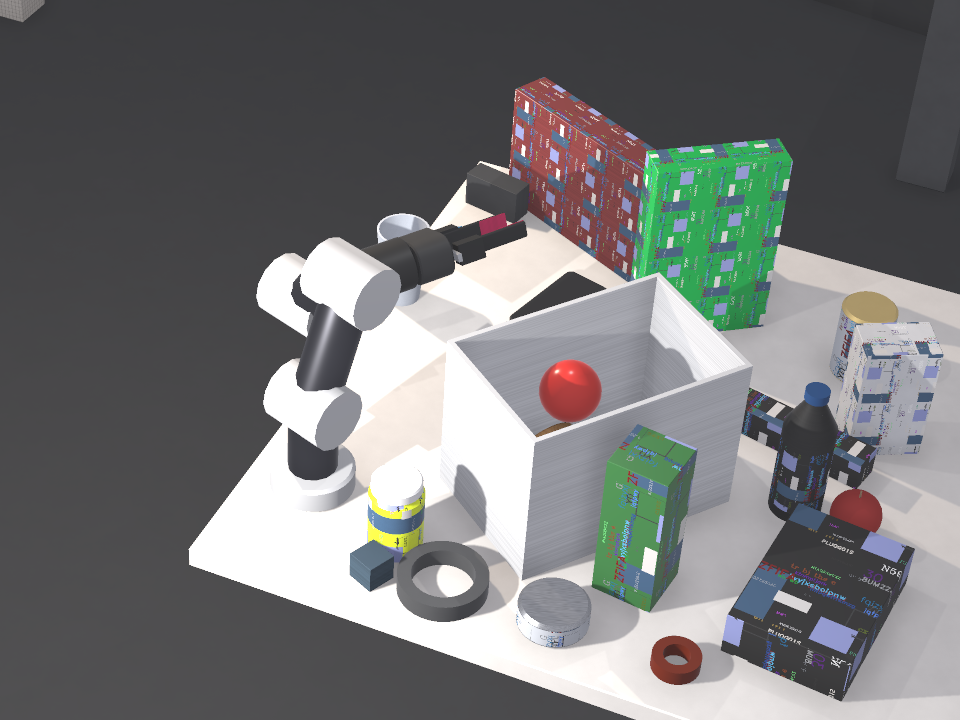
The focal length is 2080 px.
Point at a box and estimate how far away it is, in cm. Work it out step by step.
Location: (714, 226)
Edges: (638, 221), (778, 238)
Apparent size = sqrt((778 - 638)^2 + (238 - 221)^2) = 141 px
Real size: about 19.2 cm
Distance = focal length * real size / apparent size = 2080 * 19.2 / 141 = 283.2 cm
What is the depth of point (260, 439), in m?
3.805
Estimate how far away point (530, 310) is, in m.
2.840
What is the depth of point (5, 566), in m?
3.527
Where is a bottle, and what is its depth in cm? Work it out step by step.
Location: (804, 454)
Edges: (778, 446), (832, 457)
Apparent size = sqrt((832 - 778)^2 + (457 - 446)^2) = 55 px
Real size: about 6.5 cm
Distance = focal length * real size / apparent size = 2080 * 6.5 / 55 = 245.8 cm
